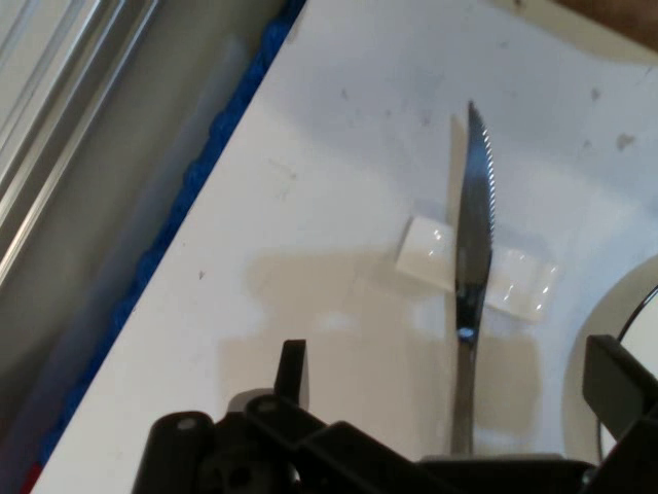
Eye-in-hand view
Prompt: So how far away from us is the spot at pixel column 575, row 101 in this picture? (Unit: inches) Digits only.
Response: 12.5

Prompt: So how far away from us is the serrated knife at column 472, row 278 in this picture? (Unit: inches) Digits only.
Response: 12.2

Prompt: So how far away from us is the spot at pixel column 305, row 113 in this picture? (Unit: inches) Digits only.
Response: 13.9

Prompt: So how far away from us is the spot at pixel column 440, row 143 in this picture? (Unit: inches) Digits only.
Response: 13.1

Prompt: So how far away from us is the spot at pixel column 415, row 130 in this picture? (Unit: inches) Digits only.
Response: 13.3

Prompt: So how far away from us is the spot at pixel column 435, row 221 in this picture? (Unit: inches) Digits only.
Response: 12.5

